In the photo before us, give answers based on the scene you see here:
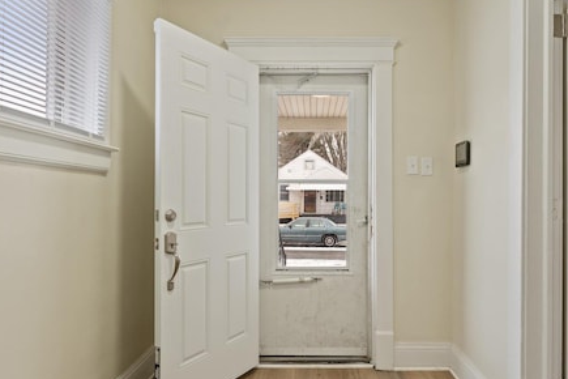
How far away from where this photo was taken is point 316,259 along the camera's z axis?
3.11m

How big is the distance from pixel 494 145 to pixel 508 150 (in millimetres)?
198

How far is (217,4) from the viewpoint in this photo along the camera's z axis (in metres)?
3.03

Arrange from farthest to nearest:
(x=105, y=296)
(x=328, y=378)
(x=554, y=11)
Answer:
(x=328, y=378), (x=105, y=296), (x=554, y=11)

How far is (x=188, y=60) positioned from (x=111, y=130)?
21.2 inches

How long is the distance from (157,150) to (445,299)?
2.00 metres

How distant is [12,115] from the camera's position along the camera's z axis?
1566 millimetres

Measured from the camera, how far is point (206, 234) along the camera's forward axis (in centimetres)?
251

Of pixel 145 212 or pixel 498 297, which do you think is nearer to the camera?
pixel 498 297

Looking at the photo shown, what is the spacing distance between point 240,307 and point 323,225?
0.81m

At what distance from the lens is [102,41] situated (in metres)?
2.20

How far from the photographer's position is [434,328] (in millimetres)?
2850

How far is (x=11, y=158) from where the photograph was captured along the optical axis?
1541 mm

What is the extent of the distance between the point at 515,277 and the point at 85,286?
191cm

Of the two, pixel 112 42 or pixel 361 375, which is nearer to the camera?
pixel 112 42

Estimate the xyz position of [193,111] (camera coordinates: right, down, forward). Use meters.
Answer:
(-0.47, -0.41, 2.45)

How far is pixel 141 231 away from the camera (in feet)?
8.70

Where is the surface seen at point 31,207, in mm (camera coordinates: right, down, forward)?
(-895, 65, 1675)

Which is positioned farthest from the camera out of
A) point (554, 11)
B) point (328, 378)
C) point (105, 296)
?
point (328, 378)

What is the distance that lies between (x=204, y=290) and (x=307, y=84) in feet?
5.06

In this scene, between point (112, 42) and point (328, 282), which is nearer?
point (112, 42)

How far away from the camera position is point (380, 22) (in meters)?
2.95

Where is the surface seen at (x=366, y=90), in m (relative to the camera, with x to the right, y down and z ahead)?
(0.57, -0.68, 3.09)
